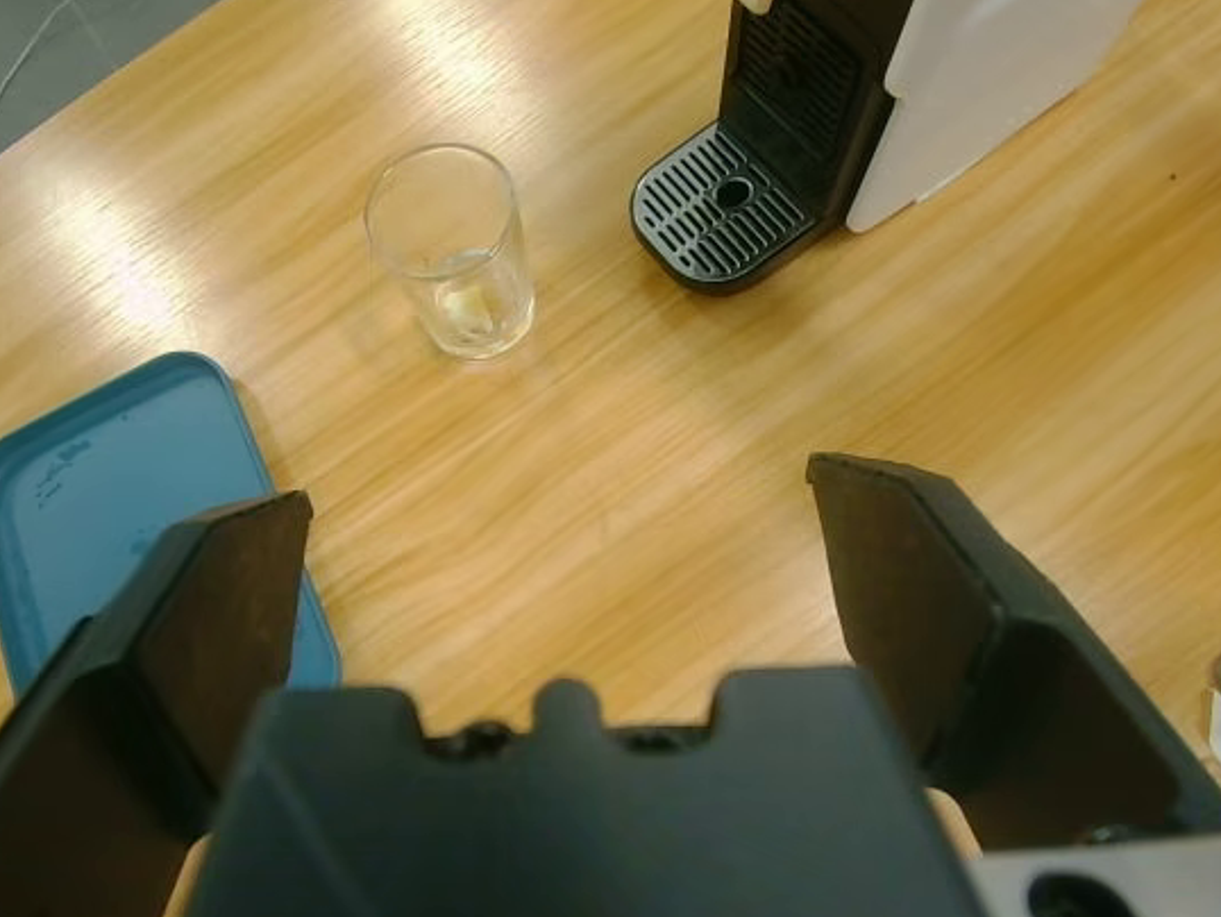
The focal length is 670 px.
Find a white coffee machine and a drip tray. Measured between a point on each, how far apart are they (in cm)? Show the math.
White coffee machine: pixel (872, 87), depth ≈ 27.1 cm
Drip tray: pixel (716, 214), depth ≈ 35.9 cm
Offset in the image plane ≈ 4.5 cm
Depth offset = 35.9 - 27.1 = 8.8 cm
Distance = sqrt(offset in the image plane^2 + depth offset^2) = sqrt(4.5^2 + 8.8^2) = 9.9 cm
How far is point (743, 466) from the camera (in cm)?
35.4
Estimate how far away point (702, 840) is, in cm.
4.6
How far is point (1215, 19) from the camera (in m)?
0.38
